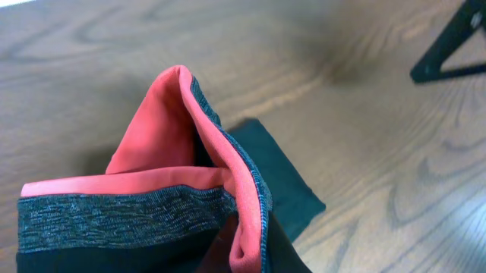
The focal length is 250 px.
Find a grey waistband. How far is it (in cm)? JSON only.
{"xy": [149, 219], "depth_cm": 17.7}
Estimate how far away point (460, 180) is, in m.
0.362
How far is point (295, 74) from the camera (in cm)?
39.8
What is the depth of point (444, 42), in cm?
20.0
